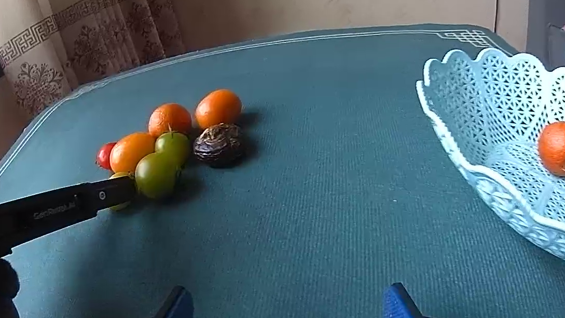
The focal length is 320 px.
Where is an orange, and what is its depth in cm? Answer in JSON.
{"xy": [219, 107], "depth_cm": 25.0}
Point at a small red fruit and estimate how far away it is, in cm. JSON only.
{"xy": [104, 151], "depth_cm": 24.9}
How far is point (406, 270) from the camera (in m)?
0.155
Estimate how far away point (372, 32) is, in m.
0.419
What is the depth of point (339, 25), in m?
1.244
